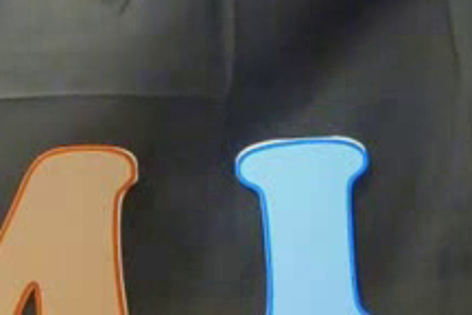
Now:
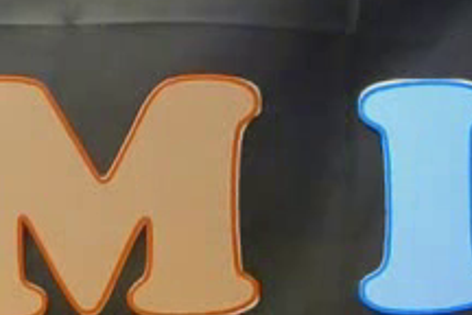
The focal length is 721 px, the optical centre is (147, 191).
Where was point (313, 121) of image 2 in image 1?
[192, 184]
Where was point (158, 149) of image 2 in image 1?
[41, 219]
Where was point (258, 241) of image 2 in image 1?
[145, 301]
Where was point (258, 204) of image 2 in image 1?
[142, 266]
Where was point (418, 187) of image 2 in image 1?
[297, 243]
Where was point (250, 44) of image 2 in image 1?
[126, 114]
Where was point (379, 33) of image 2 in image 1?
[253, 96]
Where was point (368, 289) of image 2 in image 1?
out of view
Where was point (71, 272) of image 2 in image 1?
out of view
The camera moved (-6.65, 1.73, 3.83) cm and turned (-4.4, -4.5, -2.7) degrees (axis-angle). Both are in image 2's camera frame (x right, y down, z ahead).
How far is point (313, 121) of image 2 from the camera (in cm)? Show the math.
In image 1: (192, 184)
Lens distortion: too large to triangulate
Depth by eye ~ 76.2 cm
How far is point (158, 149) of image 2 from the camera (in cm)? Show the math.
In image 1: (41, 219)
Lens distortion: too large to triangulate
Depth by eye ~ 77.9 cm
